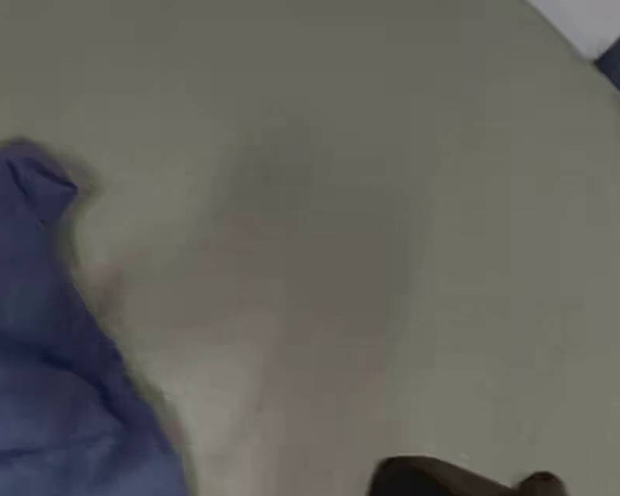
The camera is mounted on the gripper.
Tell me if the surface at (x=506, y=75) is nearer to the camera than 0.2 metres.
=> no
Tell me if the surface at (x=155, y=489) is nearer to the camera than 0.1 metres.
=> no
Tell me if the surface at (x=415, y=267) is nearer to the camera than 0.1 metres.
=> no
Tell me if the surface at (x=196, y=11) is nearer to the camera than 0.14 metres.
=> no
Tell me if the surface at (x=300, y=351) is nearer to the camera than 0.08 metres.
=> no
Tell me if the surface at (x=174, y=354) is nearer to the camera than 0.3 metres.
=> yes
